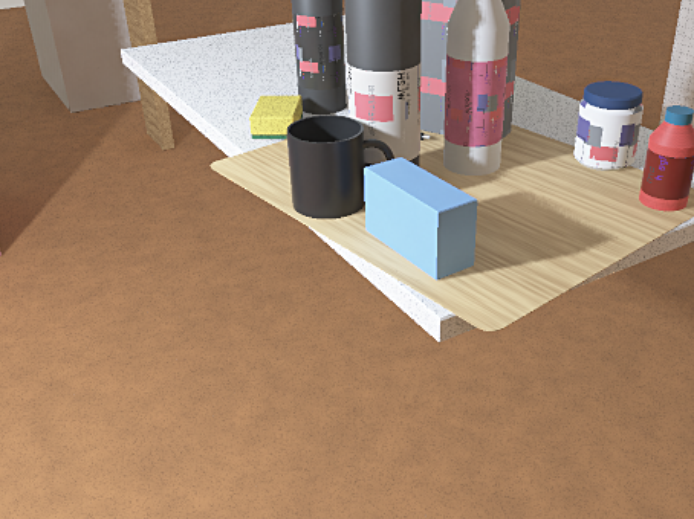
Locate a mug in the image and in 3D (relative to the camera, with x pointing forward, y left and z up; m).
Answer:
(329,165), at (0.876, 0.020, 0.106)

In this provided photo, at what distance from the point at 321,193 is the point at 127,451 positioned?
84.8 centimetres

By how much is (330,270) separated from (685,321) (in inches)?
34.84

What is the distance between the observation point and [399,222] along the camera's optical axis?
0.813m

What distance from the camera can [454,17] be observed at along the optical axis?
922mm

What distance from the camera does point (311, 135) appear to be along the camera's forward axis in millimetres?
944

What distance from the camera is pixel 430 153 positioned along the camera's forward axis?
3.504 feet

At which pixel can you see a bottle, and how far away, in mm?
(670, 161), 867 mm

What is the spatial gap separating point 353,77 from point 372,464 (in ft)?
2.631

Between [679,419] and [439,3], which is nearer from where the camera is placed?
[439,3]

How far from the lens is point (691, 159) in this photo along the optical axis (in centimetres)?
86.7

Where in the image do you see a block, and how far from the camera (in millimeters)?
(421, 217), 774 millimeters

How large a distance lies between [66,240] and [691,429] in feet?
5.549

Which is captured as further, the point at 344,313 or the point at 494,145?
the point at 344,313

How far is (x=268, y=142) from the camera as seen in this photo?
3.680ft

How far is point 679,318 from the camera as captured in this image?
1.794 metres

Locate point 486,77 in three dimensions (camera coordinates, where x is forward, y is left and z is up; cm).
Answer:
(93.4, -17.0, 22.2)

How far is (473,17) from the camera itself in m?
0.905

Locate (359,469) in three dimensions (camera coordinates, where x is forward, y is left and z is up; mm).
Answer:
(1433, -24, -389)

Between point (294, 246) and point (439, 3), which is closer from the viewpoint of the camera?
point (439, 3)
